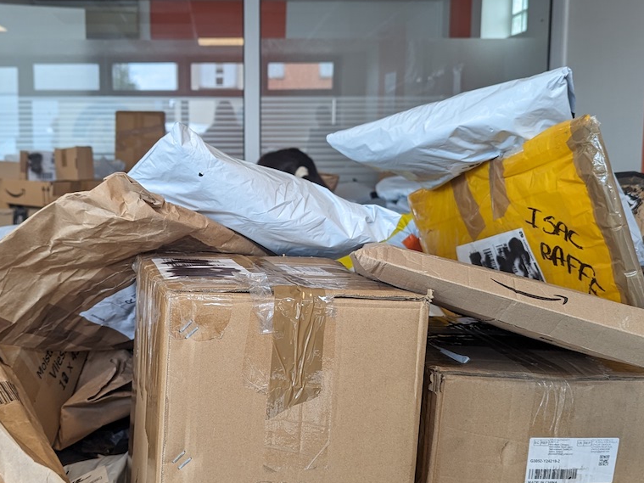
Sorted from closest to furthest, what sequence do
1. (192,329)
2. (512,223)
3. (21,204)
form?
(192,329) → (512,223) → (21,204)

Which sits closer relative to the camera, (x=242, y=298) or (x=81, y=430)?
(x=242, y=298)

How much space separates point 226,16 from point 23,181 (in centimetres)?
119

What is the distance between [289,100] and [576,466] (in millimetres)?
2679

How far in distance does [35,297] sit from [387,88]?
108 inches

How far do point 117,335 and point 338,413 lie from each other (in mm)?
613

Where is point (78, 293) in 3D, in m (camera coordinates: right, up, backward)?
(-0.39, -0.08, -1.18)

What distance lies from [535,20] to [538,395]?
9.78 feet

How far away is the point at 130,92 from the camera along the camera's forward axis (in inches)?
138

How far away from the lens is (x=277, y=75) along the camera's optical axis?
11.6 feet

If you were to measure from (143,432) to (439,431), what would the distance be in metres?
0.40

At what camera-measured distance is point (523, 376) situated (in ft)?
3.50

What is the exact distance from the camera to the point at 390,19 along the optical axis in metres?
3.64

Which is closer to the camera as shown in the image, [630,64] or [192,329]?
[192,329]

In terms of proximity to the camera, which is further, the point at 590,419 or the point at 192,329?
the point at 590,419

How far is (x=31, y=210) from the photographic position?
3.12 m

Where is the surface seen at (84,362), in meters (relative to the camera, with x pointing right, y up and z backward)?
(-0.45, -0.23, -1.40)

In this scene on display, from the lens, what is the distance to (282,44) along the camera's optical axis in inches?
139

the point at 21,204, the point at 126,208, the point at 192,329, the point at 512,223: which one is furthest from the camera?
the point at 21,204

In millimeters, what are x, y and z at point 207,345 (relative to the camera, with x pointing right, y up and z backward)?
(-129, -117, -839)

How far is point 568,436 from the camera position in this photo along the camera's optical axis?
3.56 ft

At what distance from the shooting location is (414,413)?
3.04ft

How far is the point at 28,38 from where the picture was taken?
3423 millimetres
